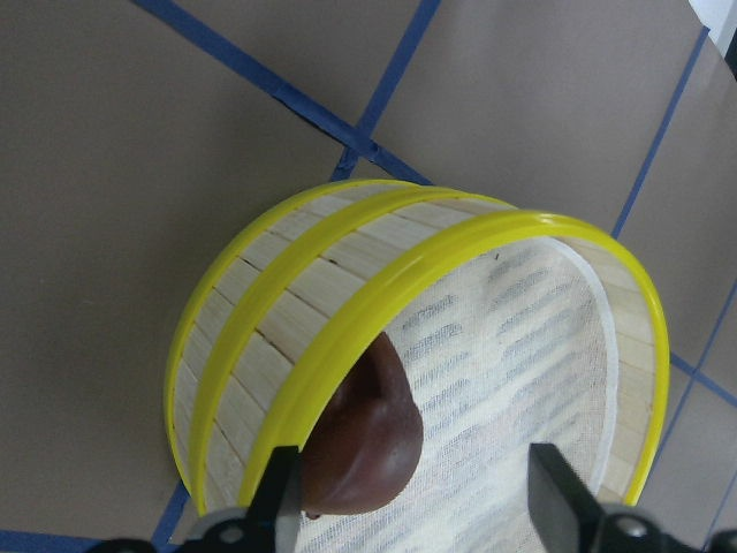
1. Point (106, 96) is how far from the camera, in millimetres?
approximately 215 mm
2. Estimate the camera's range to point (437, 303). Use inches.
approximately 8.7 in
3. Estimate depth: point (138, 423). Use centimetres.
approximately 25.4 cm
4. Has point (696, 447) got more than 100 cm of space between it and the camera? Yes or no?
no
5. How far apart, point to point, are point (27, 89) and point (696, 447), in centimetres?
approximately 69.6 cm
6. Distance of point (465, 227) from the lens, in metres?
approximately 0.181 m
